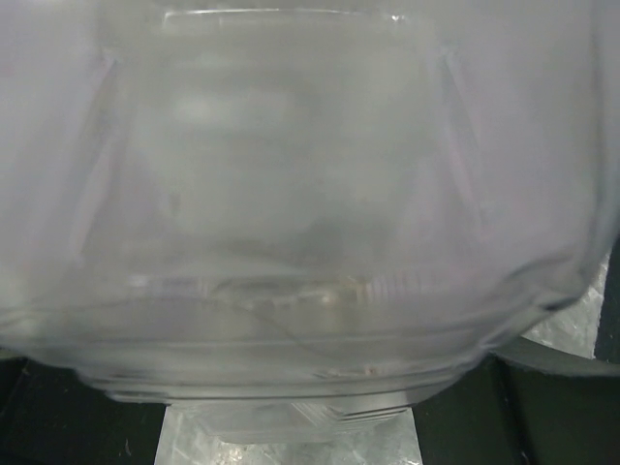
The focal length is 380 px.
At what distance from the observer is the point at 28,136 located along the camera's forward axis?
0.820 ft

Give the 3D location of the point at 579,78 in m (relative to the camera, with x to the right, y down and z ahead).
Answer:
(0.201, -0.116, 0.278)

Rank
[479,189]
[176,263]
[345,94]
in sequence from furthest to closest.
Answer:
1. [345,94]
2. [479,189]
3. [176,263]

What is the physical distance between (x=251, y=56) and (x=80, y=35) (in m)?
0.124

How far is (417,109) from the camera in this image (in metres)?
0.265

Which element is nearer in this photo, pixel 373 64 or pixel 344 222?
pixel 344 222

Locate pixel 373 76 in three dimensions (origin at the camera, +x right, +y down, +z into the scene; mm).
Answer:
(47, -115, 274)

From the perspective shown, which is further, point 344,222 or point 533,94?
point 533,94

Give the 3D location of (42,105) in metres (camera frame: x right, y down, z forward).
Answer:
(-0.182, -0.089, 0.257)

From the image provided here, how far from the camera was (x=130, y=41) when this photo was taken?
27.5 cm

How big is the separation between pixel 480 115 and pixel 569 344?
15.8cm

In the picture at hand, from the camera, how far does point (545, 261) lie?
0.233 metres

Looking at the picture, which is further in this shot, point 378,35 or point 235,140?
point 378,35

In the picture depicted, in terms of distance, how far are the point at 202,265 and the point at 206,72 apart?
14.7cm

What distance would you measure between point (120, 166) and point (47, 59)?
0.325 ft

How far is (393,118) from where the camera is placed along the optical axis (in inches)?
10.34

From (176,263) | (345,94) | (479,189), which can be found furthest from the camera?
(345,94)

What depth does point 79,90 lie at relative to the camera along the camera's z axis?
26.3 centimetres

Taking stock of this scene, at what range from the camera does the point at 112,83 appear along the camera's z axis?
266mm

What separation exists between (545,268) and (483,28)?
187 mm

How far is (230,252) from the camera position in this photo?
224 mm

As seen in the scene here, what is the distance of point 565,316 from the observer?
0.211 metres

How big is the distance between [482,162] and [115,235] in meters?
0.242
